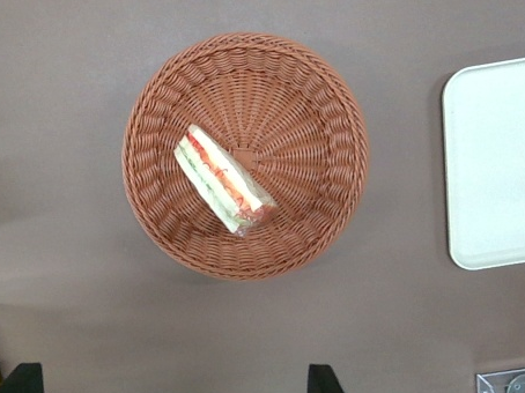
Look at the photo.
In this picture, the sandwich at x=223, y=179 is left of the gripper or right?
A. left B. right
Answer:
B
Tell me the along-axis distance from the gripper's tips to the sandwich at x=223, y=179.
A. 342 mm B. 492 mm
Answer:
A
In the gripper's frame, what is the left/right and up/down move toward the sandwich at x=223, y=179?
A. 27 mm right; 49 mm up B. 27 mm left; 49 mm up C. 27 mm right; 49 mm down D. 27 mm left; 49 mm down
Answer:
A
